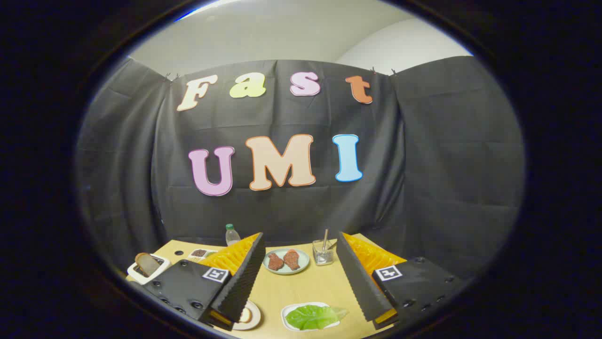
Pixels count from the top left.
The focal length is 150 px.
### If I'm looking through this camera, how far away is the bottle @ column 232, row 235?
52.6 centimeters

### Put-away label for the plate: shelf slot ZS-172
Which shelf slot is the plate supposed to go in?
The plate should go in shelf slot ZS-172.

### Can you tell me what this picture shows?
A fisheye view of a two-jawed gripper over a wooden table set with food on dishes, in front of a black cloth backdrop with colourful letters.

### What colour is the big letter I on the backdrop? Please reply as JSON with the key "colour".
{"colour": "blue"}

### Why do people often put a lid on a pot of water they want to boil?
To trap heat so it boils faster

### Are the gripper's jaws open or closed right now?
Open

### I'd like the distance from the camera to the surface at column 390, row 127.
87.3 centimeters

